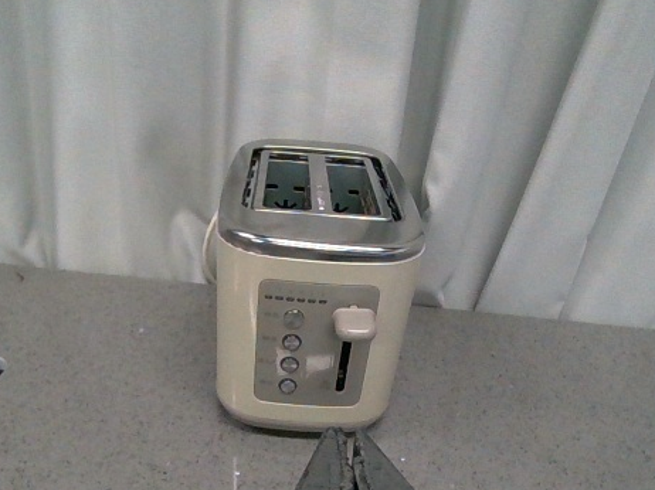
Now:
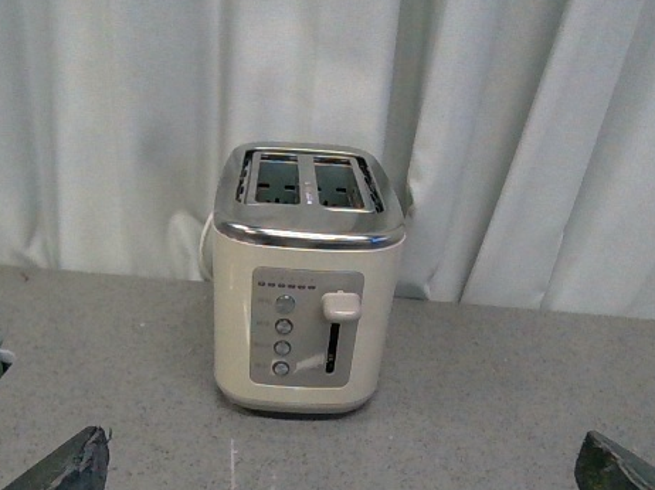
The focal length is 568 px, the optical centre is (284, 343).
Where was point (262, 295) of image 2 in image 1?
[269, 308]
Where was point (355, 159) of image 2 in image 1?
[369, 160]
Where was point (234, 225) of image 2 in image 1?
[240, 234]
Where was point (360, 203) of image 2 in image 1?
[375, 208]
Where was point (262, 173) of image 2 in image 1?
[271, 173]
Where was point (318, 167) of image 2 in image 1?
[330, 168]
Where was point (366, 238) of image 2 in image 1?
[382, 250]
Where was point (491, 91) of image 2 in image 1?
[515, 89]
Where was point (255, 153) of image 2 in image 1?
[264, 152]
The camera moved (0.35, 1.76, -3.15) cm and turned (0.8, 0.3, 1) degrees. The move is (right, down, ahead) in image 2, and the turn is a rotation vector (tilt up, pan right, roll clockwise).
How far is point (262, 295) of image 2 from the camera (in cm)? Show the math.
Same point in image 1: (269, 308)
Lens distortion: small
Without the rotation = (269, 308) rotated by (-0.8, -0.3, -1) degrees = (265, 316)
Shift in y = 316 − 295 = 21 px
Pixels from centre = 316 − 343 = -27 px
Depth = (focal length × move down − pixels from centre × move ahead) ÷ shift = (568 × 1.76 − (-27) × (-3.15)) ÷ 21 = (999.68 − 85.05) ÷ 21 = 914.63 ÷ 21 = 43.6 cm
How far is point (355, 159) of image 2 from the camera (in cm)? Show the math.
Same point in image 1: (369, 160)
Lens distortion: small
Without the rotation = (369, 160) rotated by (-0.8, -0.3, -1) degrees = (362, 167)
Shift in y = 167 − 159 = 8 px, too small to triangulate
Estimated depth ≈ 55.9 cm
